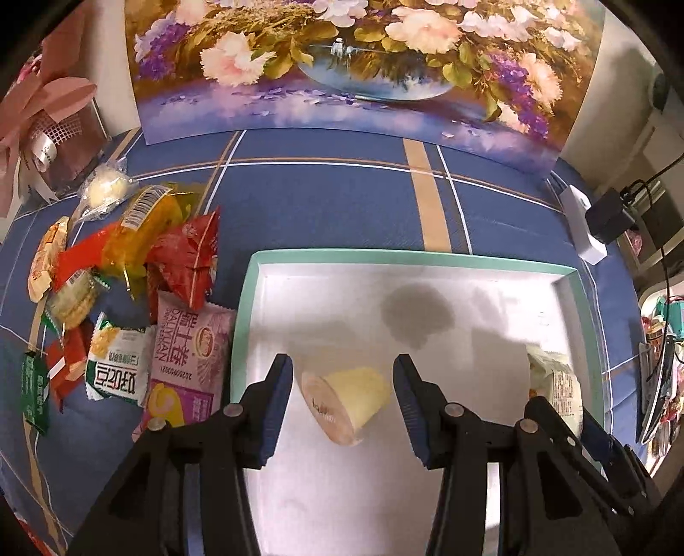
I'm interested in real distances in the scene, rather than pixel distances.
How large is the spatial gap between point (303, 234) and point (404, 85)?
0.675ft

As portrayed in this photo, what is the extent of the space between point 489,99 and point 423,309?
0.875ft

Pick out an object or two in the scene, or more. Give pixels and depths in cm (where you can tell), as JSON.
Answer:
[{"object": "small jelly cup", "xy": [346, 402], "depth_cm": 11.7}, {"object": "cream snack packet", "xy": [555, 380]}, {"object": "shallow tray", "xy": [410, 256], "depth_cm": 17.1}, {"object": "desk", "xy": [342, 192], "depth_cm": 22.5}, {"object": "pink bow", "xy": [66, 97]}, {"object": "flower painting", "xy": [364, 64]}]

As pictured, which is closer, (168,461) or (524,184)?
(168,461)

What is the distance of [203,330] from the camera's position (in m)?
0.137

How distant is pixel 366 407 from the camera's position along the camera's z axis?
0.405 feet

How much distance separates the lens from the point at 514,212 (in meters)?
0.241

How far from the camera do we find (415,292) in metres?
0.187

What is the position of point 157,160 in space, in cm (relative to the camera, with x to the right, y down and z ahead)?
(-23.0, -16.7, 23.8)

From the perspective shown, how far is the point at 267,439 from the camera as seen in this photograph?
0.072m

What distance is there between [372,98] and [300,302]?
236 mm

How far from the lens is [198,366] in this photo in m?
0.126

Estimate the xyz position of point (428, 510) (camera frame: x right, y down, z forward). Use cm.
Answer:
(6.0, 14.7, 12.6)

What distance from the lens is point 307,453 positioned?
14.0 centimetres

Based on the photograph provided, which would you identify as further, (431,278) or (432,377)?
(431,278)

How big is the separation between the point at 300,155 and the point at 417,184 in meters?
0.123

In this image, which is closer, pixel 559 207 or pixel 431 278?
pixel 431 278

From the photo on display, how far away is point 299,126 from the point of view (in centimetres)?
26.2
